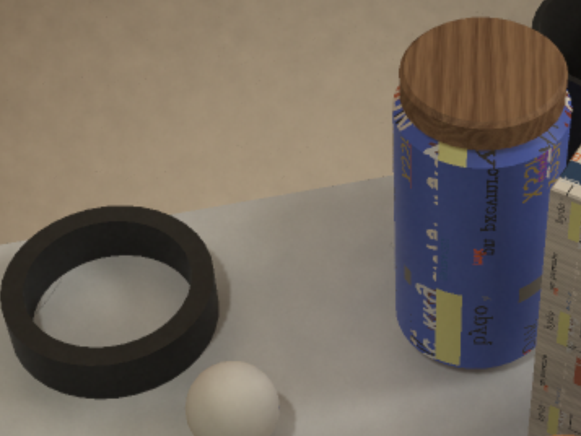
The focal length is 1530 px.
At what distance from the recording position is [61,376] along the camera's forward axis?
0.679m

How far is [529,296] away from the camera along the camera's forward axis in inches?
25.59

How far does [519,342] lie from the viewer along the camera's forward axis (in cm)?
66.9

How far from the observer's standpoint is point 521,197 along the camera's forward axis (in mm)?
601

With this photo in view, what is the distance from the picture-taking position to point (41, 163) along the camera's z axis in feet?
5.535

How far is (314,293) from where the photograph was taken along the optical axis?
720 millimetres
